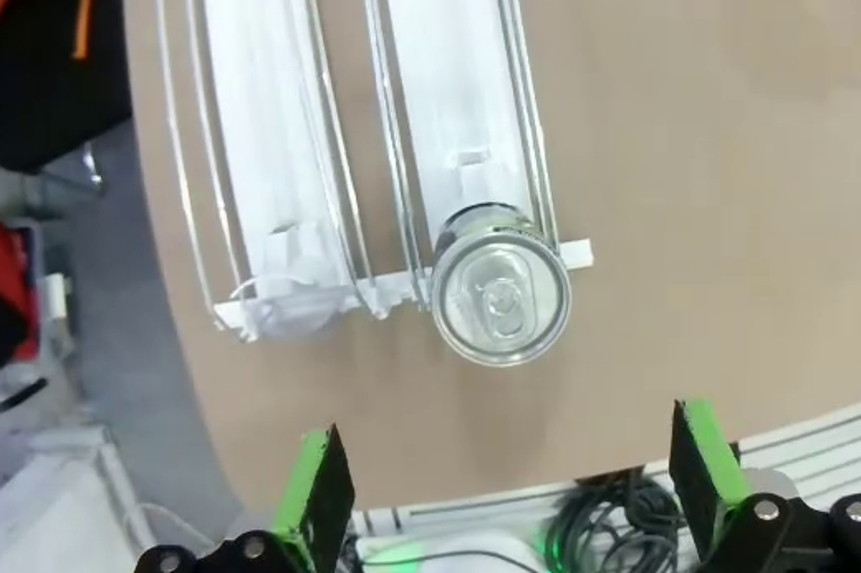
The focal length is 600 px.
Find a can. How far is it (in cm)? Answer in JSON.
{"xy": [499, 280], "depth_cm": 23.2}
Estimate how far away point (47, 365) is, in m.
1.15
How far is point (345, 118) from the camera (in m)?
0.36
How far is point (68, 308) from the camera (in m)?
1.26
